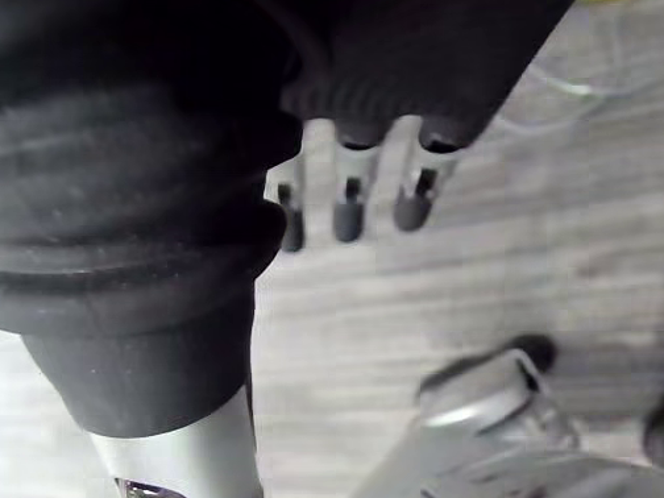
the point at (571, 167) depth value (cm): 55.1
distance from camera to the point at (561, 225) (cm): 54.5
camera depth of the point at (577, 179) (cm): 54.7
